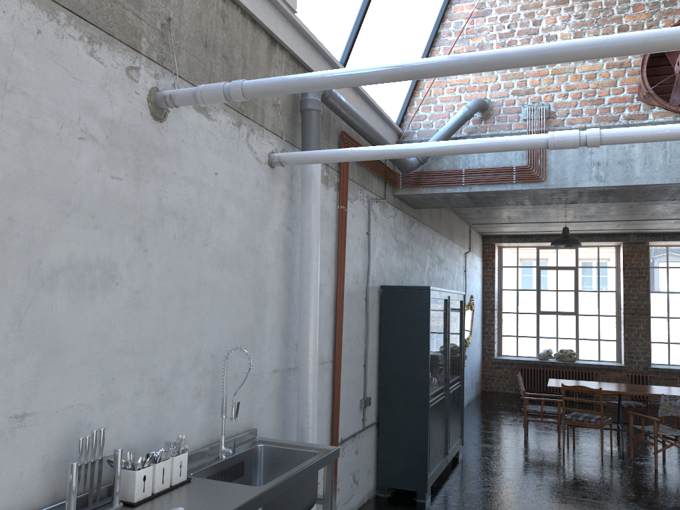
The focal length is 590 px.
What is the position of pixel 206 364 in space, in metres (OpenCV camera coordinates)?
(-0.79, 0.65, 3.49)

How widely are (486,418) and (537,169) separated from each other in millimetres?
6029

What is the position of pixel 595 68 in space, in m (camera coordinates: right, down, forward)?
(2.87, -2.09, 6.61)

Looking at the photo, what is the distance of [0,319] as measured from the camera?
2.22 meters

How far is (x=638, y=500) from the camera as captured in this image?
21.4 ft

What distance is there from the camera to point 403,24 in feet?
21.2

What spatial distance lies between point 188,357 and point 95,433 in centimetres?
88

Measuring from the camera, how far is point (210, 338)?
139 inches

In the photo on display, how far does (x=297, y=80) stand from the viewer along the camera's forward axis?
8.99 ft

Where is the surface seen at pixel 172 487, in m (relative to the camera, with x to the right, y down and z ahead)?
(-0.81, 1.13, 2.87)

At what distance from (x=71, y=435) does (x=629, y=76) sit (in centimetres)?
647

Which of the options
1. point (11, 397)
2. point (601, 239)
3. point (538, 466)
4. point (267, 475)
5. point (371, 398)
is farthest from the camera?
point (601, 239)

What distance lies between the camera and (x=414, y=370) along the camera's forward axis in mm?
6406

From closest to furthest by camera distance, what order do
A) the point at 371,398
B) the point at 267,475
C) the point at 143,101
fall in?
the point at 143,101 < the point at 267,475 < the point at 371,398

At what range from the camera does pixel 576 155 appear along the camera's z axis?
650 cm

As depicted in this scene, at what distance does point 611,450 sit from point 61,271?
8.51 metres

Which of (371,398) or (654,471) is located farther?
(654,471)

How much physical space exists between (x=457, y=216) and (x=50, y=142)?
9.69 metres

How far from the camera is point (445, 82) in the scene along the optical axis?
7217 mm

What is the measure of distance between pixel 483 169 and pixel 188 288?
4.47 meters

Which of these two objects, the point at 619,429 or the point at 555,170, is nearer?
the point at 555,170

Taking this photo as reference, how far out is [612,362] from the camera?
14239 mm
